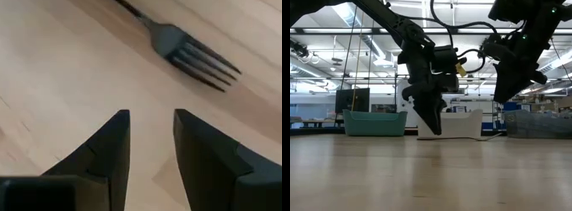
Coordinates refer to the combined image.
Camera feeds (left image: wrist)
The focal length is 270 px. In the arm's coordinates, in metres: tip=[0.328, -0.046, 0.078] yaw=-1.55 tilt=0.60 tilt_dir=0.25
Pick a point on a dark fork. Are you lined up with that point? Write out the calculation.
Dark fork: at (186, 50)
Where the gripper would land if lowered straight down: (163, 125)
Error right in the picture ≈ 0.018 m
Error up in the picture ≈ 0.054 m
Picture right, in the arm's axes = (cos(yaw), sin(yaw)) = (cos(-1.55), sin(-1.55)) = (0.021, -1.000)
Picture up, in the arm's axes = (-sin(yaw), cos(yaw)) = (1.000, 0.021)
Move = error right * picture right + error up * picture up = 0.018 * (0.021, -1.000) + 0.054 * (1.000, 0.021) = (0.054, -0.017) m
Goal = tip + move = (0.328, -0.046) + (0.054, -0.017) = (0.382, -0.063) m
Length of the move = sqrt(0.054^2 + (-0.017)^2) = 0.057 m
Lined up (within 0.02 m)? 0.057 >= 0.02, so no
